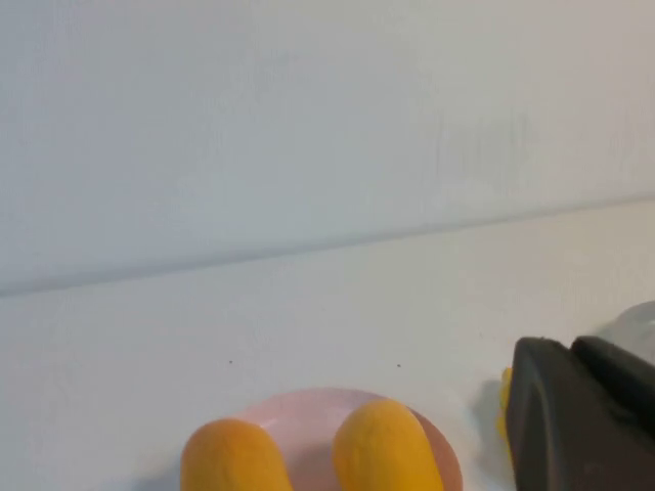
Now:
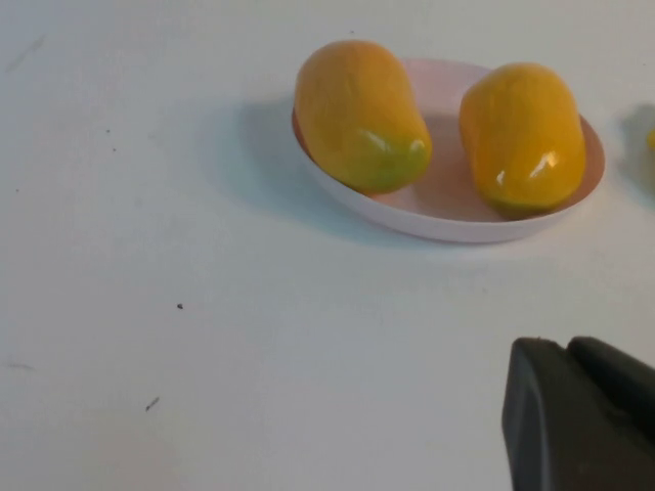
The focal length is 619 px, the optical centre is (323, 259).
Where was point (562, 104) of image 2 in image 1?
[410, 449]
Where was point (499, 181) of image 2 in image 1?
out of view
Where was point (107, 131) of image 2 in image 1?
out of view
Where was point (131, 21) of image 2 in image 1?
[22, 409]
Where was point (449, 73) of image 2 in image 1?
[319, 401]
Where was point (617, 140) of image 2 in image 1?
[473, 431]
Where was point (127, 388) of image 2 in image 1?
out of view
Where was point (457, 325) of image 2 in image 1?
out of view
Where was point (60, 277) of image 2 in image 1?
out of view
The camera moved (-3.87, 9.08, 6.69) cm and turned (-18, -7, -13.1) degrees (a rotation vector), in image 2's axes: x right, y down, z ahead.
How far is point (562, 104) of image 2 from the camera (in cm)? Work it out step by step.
Same point in image 1: (410, 449)
Lens distortion: small
Without the rotation = (410, 449) rotated by (18, 7, 13.1) degrees = (460, 275)
Shift in y = 275 − 104 = 171 px
Pixels from centre = 275 − 259 = 16 px
Depth = (focal length × move down − pixels from centre × move ahead) / shift = (619 × 9.08 − 16 × 6.69) / 171 = (5620.52 − 107.04) / 171 = 5513.48 / 171 = 32.2 cm
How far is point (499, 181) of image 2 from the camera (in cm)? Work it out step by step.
Same point in image 1: out of view, so can't triangulate
Depth ≈ 31.3 cm
